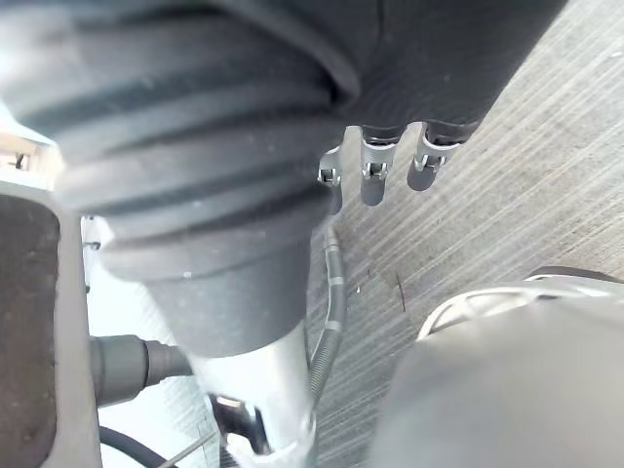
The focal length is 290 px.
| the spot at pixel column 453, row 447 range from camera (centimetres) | 15.4 |
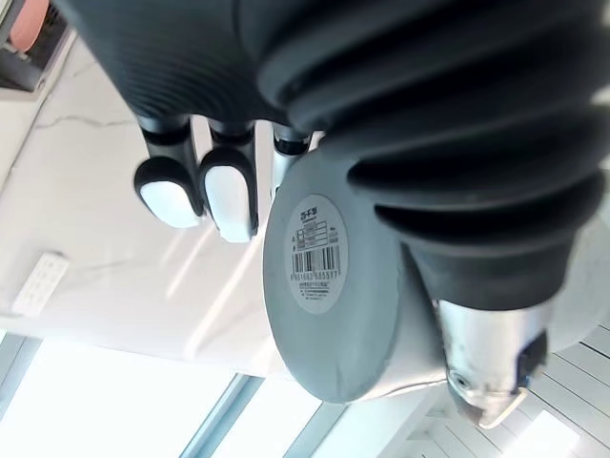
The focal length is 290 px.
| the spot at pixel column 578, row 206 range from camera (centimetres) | 5.6 |
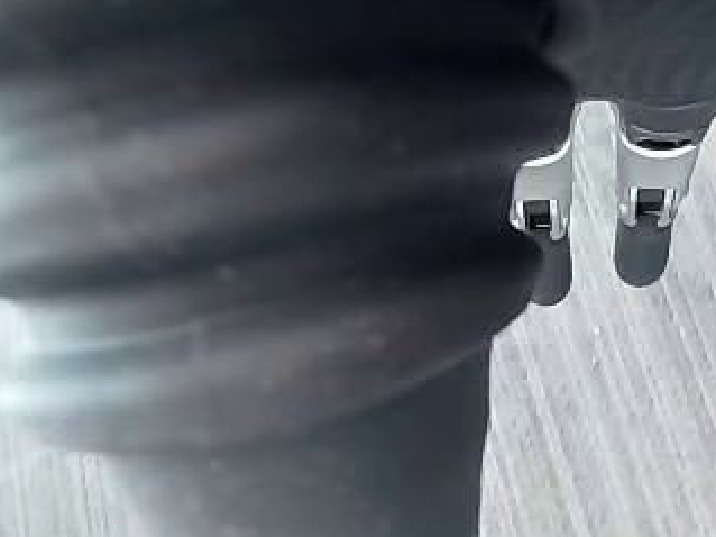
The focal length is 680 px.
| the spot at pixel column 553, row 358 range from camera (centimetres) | 63.4 |
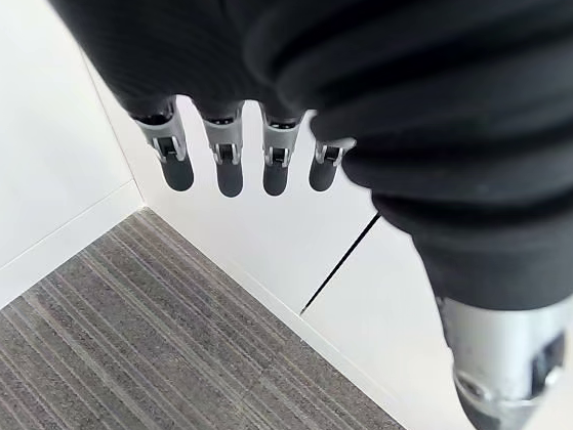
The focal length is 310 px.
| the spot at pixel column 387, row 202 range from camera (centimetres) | 7.2 |
